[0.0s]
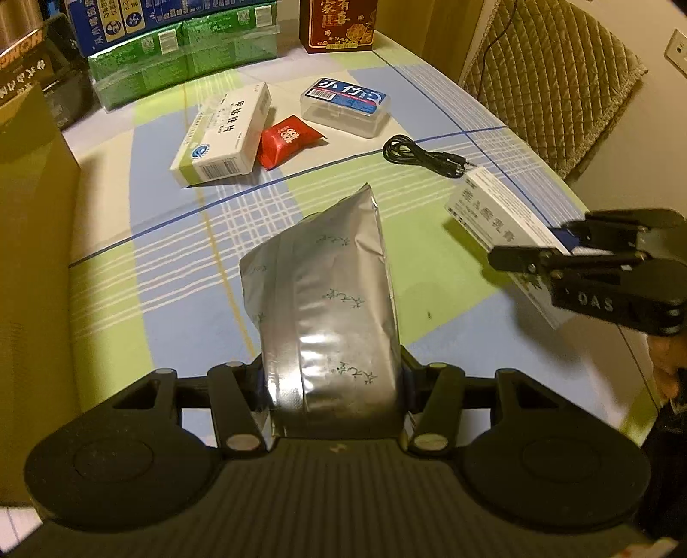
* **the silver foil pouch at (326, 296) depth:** 11.4 cm
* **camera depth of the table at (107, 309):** 20.0 cm
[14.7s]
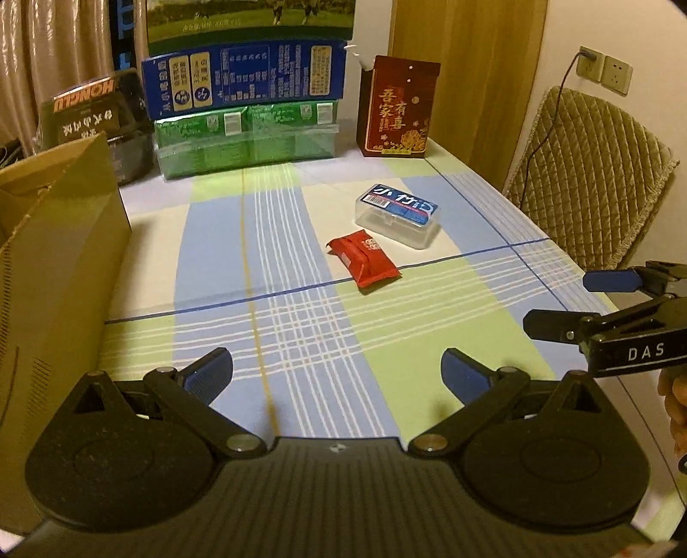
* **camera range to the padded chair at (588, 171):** 58.4 cm
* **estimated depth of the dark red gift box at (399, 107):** 42.6 cm
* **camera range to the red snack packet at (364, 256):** 28.6 cm
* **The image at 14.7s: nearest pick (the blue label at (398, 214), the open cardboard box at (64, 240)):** The open cardboard box
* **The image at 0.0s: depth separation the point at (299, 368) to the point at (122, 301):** 10.3 cm
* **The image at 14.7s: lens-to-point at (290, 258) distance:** 30.8 cm
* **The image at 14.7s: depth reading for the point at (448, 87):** 65.5 cm
